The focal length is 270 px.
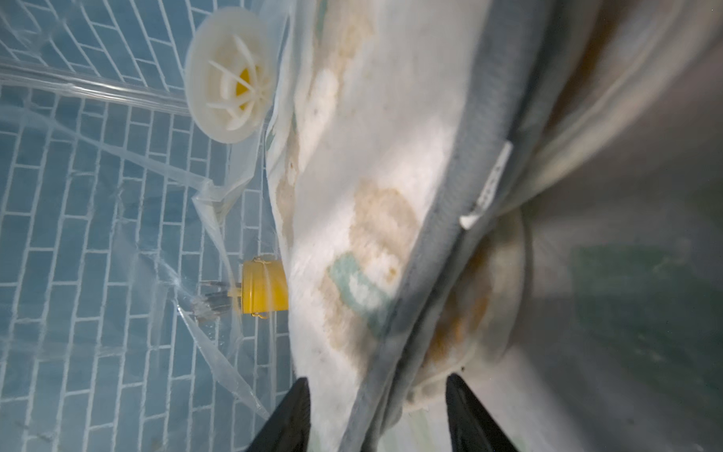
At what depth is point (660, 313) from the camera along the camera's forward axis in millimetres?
65

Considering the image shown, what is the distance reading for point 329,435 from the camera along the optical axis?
120 mm

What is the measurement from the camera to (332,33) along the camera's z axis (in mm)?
100

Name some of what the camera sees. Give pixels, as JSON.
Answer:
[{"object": "round white valve cap", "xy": [229, 73]}]

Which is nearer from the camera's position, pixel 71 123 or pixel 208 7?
pixel 208 7

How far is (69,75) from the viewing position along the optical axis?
58.1 centimetres

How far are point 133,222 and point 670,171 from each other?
2.548ft

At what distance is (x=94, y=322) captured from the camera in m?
0.54

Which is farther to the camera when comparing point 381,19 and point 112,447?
point 112,447

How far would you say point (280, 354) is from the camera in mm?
647

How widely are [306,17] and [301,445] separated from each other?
0.16 metres

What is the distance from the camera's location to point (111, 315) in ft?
1.80

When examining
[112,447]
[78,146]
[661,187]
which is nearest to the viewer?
[661,187]

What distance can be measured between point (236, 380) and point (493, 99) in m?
0.72

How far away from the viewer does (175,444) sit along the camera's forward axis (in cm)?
54.3

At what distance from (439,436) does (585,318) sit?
105mm

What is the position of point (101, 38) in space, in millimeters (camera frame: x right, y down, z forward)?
(-474, -319, 511)

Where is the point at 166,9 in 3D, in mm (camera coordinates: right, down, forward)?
(-324, -335, 462)
